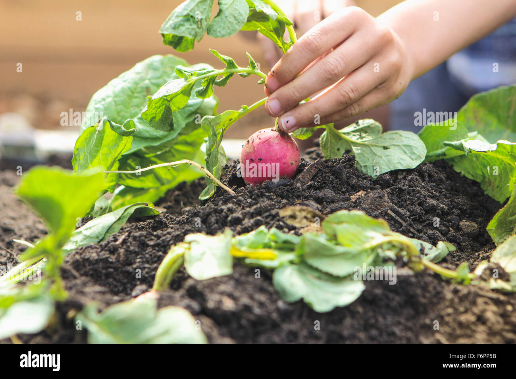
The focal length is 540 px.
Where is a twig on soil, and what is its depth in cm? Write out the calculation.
Position in the image: (178, 163)
Edge pixels: (104, 171), (234, 191)
Size in pixels = √((234 - 104)² + (191 - 171)²) = 132 px
Real size ≈ 6.2 cm
Depth = focal length × real size / size in pixels = 540 × 6.2 / 132 = 25.4 cm
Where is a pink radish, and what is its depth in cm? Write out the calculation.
Position in the image: (268, 157)
Edge pixels: (240, 169), (297, 144)
Size in pixels = √((297 - 240)² + (169 - 144)²) = 62 px
Real size ≈ 3.1 cm
Depth = focal length × real size / size in pixels = 540 × 3.1 / 62 = 27.0 cm
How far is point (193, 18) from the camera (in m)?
0.236
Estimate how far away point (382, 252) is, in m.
0.206
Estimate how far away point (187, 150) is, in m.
0.337
